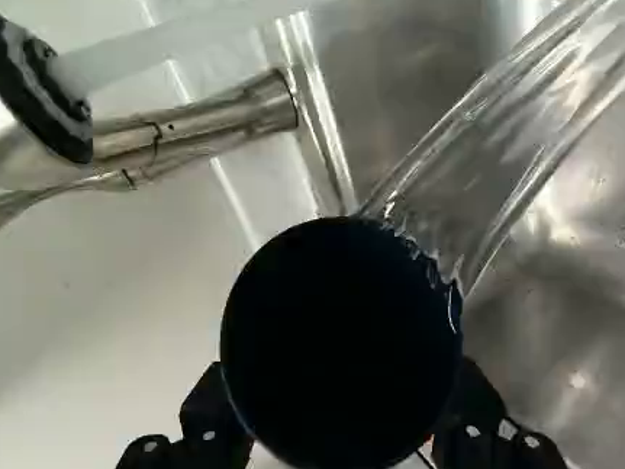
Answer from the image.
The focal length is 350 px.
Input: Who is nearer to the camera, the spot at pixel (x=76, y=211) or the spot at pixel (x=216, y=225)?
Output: spot at pixel (x=76, y=211)
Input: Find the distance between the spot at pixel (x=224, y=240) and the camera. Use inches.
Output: 18.6
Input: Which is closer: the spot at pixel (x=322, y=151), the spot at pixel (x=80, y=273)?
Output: spot at pixel (x=322, y=151)
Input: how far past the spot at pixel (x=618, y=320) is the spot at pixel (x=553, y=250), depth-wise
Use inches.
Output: 3.2
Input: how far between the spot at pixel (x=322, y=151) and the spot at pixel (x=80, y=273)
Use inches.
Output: 12.2
